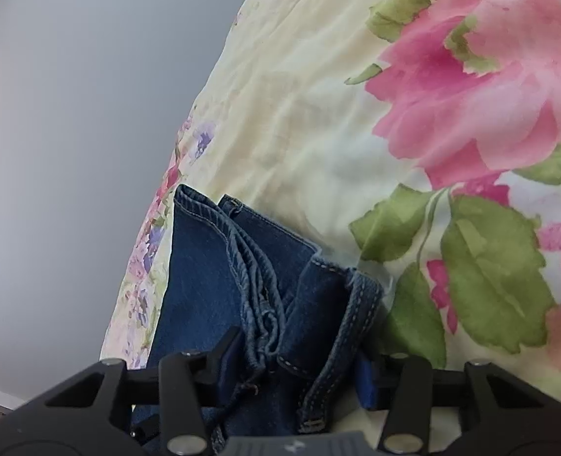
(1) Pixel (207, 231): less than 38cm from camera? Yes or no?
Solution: Yes.
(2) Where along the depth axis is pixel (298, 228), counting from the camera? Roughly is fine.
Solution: 21cm or so.
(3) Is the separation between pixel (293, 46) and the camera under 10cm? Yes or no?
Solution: No.
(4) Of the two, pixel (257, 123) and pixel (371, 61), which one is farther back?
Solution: Probably pixel (257, 123).
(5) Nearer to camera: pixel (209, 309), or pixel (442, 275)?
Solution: Looks like pixel (442, 275).
